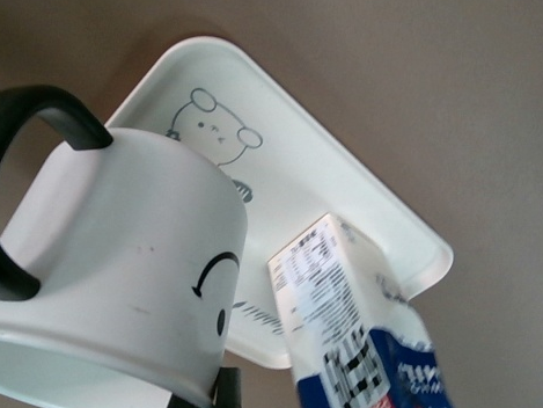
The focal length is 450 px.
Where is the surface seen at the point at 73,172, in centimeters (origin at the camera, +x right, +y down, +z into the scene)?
(-6.1, -1.0, 13.5)

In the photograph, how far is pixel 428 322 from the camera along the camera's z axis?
46.8 cm

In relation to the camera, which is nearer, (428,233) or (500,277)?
(428,233)

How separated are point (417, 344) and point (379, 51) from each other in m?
0.186

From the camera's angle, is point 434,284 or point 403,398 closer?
point 403,398

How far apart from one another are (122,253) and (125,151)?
0.125 ft

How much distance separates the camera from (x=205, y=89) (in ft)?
0.912

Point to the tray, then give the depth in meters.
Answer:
(315,174), 0.330 meters

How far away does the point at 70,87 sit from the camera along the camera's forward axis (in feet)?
0.870

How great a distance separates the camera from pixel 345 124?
1.018 feet

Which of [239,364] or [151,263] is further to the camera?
[239,364]

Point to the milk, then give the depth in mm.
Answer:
(351, 322), 292 mm

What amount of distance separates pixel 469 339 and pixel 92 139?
48.1 cm

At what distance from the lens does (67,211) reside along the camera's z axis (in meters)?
0.125

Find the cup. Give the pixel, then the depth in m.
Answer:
(131, 254), 0.123 m

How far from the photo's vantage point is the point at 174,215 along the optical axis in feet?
0.454

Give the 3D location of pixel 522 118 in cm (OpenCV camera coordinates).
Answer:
(17.5, -5.9, 32.9)

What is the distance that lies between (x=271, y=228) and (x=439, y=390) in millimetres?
162

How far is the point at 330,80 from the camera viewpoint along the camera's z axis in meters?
0.290

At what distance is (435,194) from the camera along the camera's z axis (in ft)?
1.185
